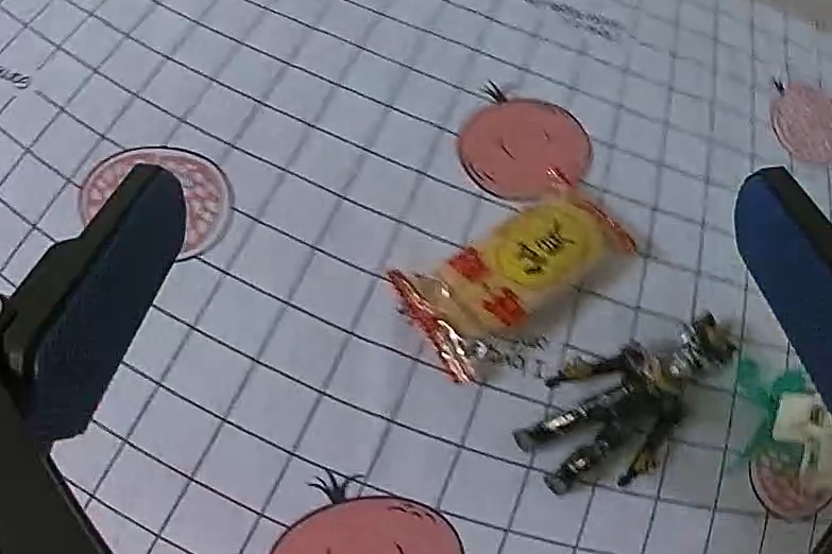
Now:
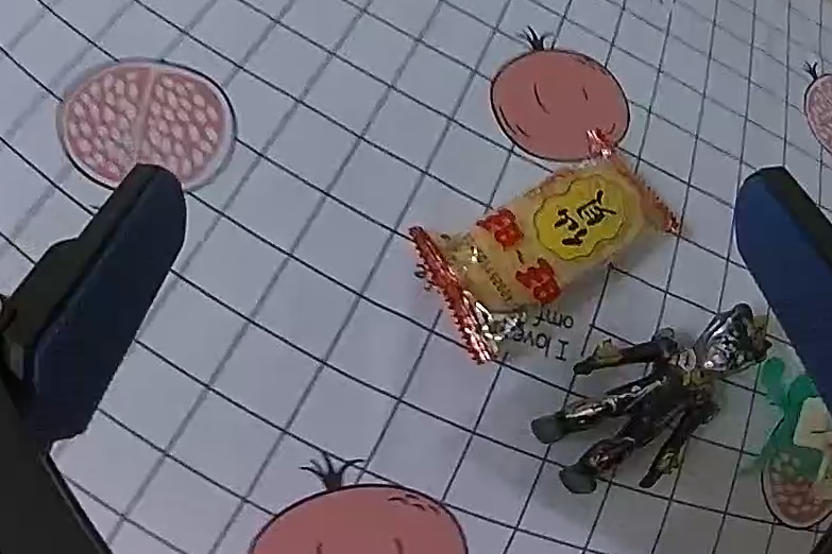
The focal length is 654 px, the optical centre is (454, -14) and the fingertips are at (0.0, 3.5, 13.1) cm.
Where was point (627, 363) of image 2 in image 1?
[598, 375]
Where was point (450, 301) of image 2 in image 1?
[428, 332]
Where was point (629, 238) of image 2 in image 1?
[590, 263]
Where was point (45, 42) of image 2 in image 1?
[61, 139]
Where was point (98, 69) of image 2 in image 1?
[109, 158]
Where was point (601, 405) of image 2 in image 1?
[574, 415]
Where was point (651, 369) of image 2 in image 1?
[620, 379]
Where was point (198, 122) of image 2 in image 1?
[199, 196]
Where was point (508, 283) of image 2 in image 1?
[477, 312]
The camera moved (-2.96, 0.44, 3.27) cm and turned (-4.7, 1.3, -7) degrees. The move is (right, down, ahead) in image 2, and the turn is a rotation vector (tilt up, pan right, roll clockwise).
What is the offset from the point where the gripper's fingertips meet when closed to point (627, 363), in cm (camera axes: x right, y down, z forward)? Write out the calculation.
Match in image 1: (598, 375)
Lens distortion: too large to triangulate
Depth: about 20.6 cm
Right of the camera: about 6.4 cm
Down from the camera: about 13.9 cm
From the fingertips = (right, down, depth) - fingertips = (6.4, 13.9, 20.6) - (0.0, 3.5, 13.1) = (6.4, 10.4, 7.5) cm
Between the fingers? no
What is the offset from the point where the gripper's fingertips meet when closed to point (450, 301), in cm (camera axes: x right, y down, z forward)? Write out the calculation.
Match in image 1: (428, 332)
Lens distortion: too large to triangulate
Depth: about 21.0 cm
Right of the camera: about -0.2 cm
Down from the camera: about 11.1 cm
From the fingertips = (right, down, depth) - fingertips = (-0.2, 11.1, 21.0) - (0.0, 3.5, 13.1) = (-0.2, 7.6, 7.9) cm
Between the fingers? no
